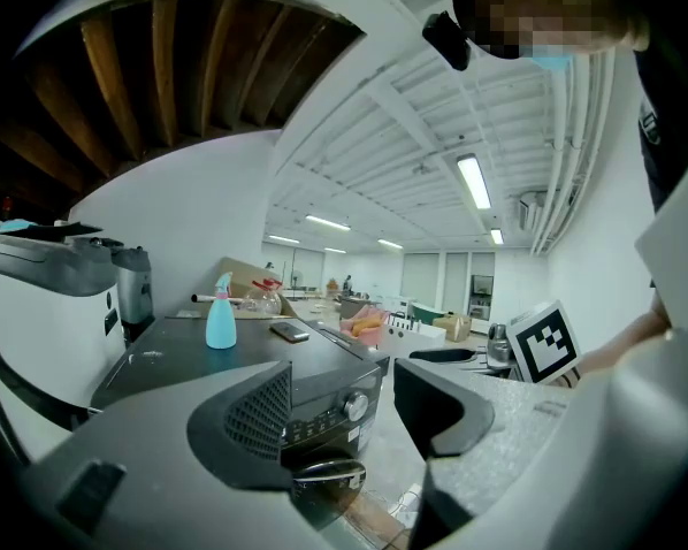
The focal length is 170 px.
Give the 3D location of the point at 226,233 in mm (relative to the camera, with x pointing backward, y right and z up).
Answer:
(-1398, -1089, 384)

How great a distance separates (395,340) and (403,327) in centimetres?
28.0

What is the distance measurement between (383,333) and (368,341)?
1.727 ft

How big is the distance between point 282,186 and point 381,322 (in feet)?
10.348

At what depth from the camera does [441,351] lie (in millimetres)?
228

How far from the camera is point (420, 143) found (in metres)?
1.361

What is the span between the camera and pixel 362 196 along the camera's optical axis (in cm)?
319.3

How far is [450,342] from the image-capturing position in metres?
3.737

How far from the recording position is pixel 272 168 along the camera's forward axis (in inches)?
66.40

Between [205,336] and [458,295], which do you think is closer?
[205,336]

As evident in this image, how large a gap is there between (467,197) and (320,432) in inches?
123.69

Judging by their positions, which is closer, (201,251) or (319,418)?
(319,418)

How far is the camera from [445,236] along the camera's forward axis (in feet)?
15.139

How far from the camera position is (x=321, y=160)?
220.3 centimetres

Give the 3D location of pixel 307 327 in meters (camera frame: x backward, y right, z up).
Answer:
(-0.695, -0.150, -0.218)

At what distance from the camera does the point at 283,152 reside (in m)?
1.692

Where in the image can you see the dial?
[357,407]

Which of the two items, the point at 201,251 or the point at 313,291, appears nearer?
the point at 201,251
